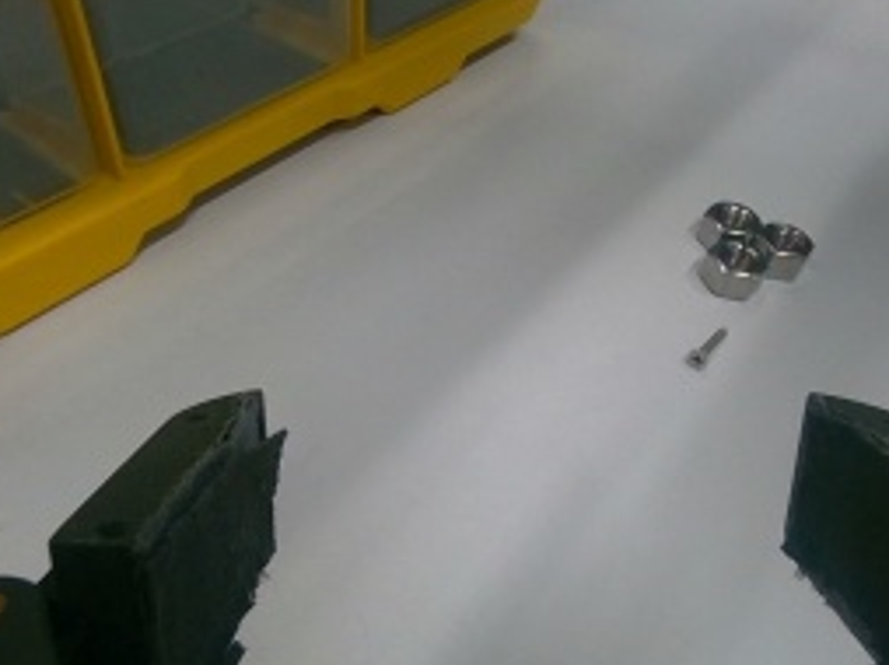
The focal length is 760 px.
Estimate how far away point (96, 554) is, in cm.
6.2
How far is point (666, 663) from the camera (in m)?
0.189
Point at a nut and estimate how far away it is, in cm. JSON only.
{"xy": [729, 271], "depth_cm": 27.8}
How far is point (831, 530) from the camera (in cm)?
8.9
